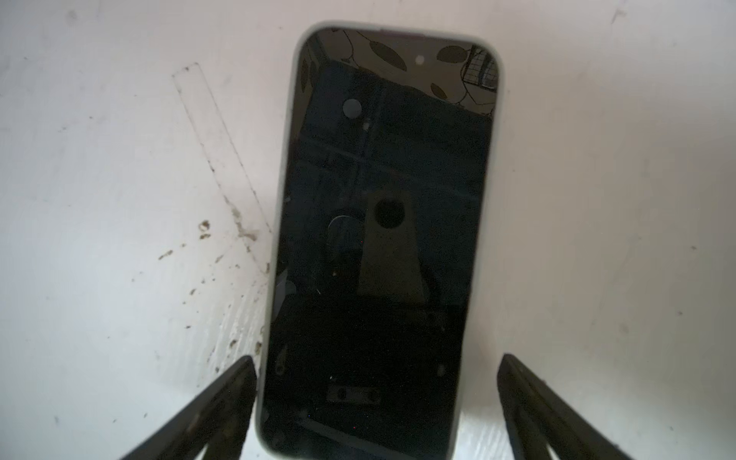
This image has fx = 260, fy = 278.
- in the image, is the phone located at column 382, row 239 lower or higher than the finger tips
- higher
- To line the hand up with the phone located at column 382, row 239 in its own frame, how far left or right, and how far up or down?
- right 0.1 in, up 1.6 in
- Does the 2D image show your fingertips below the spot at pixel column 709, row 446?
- no
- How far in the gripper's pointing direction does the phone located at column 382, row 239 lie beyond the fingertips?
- roughly 0.7 in
